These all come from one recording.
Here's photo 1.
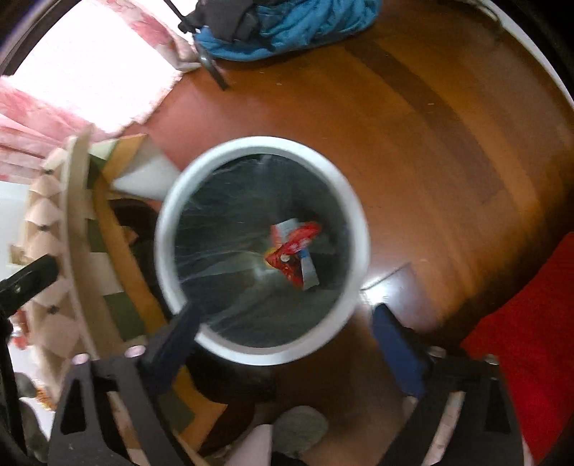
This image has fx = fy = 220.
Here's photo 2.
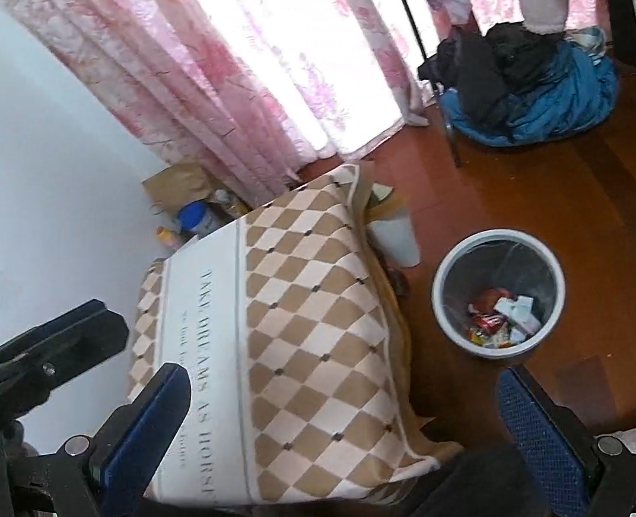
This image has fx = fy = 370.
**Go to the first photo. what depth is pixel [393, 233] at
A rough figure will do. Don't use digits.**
Four hundred thirty millimetres.

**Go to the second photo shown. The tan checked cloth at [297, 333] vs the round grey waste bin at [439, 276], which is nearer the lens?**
The tan checked cloth.

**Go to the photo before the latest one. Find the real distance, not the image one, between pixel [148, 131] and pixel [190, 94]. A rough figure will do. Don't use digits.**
Two hundred thirty-one millimetres.

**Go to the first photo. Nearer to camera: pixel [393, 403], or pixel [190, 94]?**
Pixel [393, 403].

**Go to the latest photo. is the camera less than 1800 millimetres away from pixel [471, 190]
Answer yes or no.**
Yes.

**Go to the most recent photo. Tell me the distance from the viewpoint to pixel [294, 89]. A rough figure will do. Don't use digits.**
One thousand one hundred seventy-six millimetres.

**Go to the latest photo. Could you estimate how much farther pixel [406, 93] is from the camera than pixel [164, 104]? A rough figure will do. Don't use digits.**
One hundred eighty millimetres.

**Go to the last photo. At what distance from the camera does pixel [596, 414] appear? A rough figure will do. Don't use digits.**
Five hundred eighty-nine millimetres.

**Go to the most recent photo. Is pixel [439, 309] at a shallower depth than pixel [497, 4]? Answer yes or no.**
Yes.

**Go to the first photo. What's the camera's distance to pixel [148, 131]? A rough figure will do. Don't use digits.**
Six hundred eighty-six millimetres.

